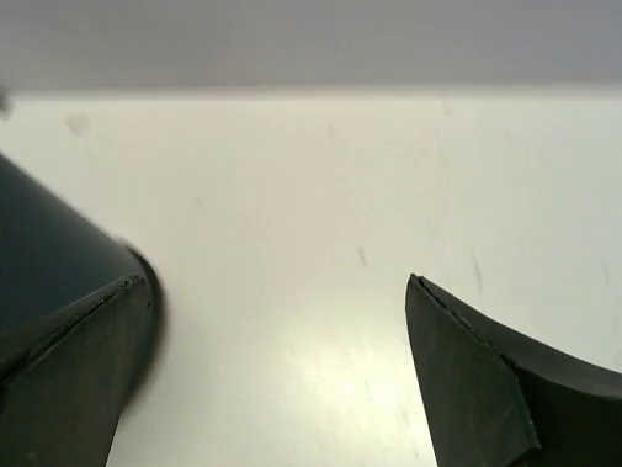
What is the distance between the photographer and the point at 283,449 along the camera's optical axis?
42.0cm

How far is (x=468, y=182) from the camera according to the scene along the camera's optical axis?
501 millimetres

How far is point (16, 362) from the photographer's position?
81 mm

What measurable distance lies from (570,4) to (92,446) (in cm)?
49.7

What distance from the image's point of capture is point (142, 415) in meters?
0.46

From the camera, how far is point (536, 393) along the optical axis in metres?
0.07

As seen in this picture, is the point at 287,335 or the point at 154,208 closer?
the point at 287,335

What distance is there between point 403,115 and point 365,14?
12.5 cm

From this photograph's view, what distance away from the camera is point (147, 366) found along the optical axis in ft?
1.57

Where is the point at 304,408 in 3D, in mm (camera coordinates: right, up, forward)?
(-6, -157, 432)

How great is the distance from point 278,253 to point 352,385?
0.516ft

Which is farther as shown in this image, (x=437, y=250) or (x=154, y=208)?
(x=154, y=208)

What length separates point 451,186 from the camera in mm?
504

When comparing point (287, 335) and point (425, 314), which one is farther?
point (287, 335)

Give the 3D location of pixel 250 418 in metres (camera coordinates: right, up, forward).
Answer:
(-0.055, -0.169, 0.439)

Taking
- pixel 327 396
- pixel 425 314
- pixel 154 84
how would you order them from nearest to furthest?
pixel 425 314 → pixel 327 396 → pixel 154 84

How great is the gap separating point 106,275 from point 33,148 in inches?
14.76

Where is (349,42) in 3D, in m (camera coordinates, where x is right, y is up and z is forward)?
(0.041, 0.205, 0.518)

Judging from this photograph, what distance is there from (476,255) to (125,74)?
1.636 ft

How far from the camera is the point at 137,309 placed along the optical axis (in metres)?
0.14

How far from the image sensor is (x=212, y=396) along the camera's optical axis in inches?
17.97

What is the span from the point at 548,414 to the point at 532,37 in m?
0.49

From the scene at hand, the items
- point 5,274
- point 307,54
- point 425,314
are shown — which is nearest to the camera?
point 425,314
